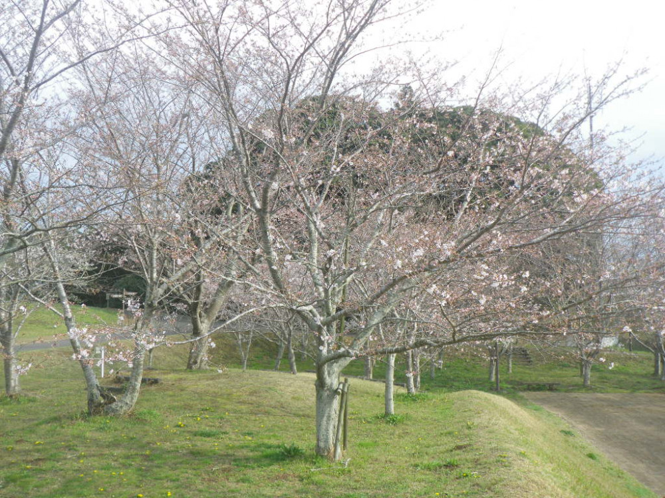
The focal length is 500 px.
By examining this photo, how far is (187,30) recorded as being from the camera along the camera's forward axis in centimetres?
705

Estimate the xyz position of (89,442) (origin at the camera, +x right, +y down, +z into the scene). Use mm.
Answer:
(-4548, 3627, 9281)

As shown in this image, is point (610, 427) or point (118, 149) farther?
point (610, 427)

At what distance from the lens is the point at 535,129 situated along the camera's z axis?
5.67m

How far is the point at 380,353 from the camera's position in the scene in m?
6.99

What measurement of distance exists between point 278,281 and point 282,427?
4859mm

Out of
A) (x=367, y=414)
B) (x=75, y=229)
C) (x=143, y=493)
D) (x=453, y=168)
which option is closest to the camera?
(x=143, y=493)

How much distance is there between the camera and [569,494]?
750 centimetres

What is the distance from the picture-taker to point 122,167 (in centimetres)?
750

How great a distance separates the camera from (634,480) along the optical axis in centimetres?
1152

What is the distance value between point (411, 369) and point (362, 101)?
856 centimetres

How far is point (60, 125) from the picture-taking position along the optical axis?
8336mm

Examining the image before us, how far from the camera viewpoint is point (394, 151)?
33.8ft

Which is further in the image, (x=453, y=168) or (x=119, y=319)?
(x=119, y=319)

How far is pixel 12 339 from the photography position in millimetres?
12570

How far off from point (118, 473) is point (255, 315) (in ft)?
27.2

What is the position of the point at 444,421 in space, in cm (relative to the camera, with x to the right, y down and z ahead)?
(268, 412, 1184)

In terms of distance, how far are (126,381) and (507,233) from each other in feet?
42.4

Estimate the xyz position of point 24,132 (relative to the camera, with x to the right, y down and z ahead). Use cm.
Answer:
(-432, -163, 695)

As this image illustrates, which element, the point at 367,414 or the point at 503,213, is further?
the point at 367,414

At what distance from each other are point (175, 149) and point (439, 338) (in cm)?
760

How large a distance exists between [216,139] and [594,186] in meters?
8.45

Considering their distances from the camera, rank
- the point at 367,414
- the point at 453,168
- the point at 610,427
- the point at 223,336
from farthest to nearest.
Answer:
1. the point at 223,336
2. the point at 610,427
3. the point at 367,414
4. the point at 453,168
